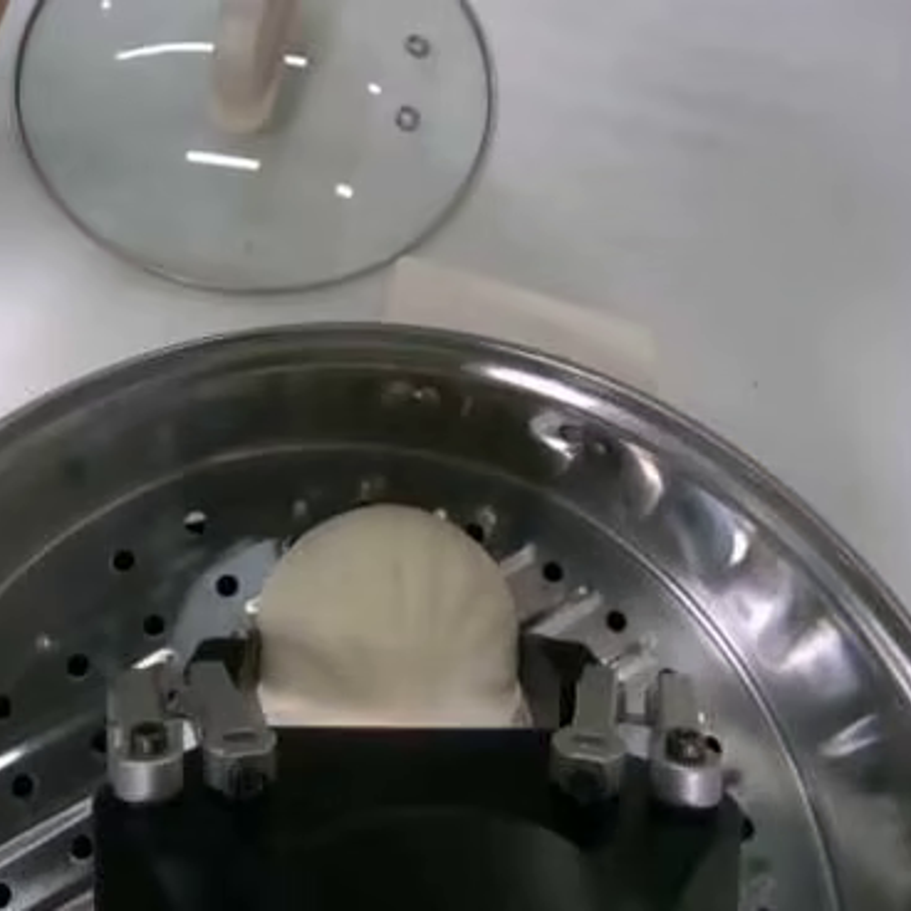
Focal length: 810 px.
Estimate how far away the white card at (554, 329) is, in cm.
44.5
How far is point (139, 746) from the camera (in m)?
0.149
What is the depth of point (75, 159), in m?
0.462
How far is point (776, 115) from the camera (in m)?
0.499
